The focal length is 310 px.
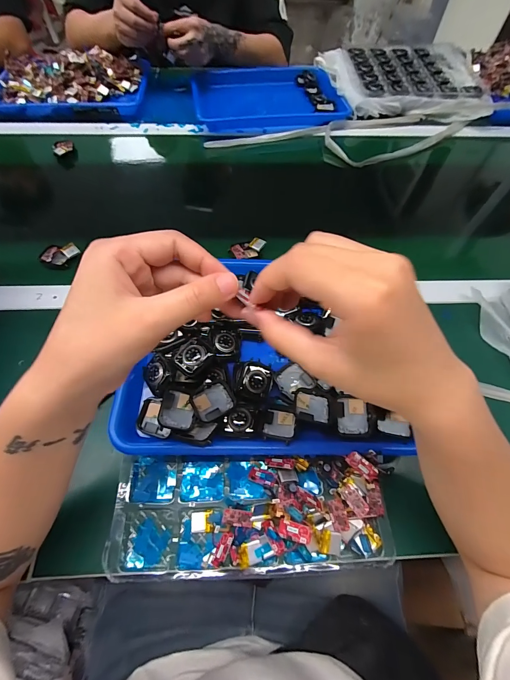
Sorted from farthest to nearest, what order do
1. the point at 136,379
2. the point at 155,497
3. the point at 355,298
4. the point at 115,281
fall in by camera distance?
the point at 136,379 > the point at 155,497 > the point at 115,281 > the point at 355,298

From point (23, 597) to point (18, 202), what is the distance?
1341 mm

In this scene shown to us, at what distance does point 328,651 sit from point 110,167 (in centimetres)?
175.3

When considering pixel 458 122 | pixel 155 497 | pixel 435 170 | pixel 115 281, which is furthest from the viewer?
pixel 435 170

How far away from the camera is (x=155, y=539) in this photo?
0.958ft

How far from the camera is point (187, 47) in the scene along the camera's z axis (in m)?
0.649

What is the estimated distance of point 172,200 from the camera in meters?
1.644

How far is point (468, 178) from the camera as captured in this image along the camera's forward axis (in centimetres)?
143.3

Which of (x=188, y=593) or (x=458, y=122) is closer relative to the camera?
(x=188, y=593)

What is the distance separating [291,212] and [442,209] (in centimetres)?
84.6

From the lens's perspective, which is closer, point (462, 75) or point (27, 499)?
point (27, 499)

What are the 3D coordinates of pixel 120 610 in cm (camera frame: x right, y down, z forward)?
(-17.9, 35.8, 40.8)

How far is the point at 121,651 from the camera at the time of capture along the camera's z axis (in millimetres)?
373

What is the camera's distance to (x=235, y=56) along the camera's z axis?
2.415ft

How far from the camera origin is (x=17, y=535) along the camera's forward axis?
0.708 feet

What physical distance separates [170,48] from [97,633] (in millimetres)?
1048

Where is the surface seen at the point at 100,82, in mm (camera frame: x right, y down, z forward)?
(-344, -571, 683)

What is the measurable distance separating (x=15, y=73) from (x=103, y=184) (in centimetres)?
77.5

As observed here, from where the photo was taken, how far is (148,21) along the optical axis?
0.624 m

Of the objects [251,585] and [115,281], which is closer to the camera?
[115,281]

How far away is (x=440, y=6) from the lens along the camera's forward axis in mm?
1483

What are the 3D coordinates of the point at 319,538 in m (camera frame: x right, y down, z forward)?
(0.059, 0.180, 0.279)

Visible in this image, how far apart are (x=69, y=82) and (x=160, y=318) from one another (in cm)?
81.8
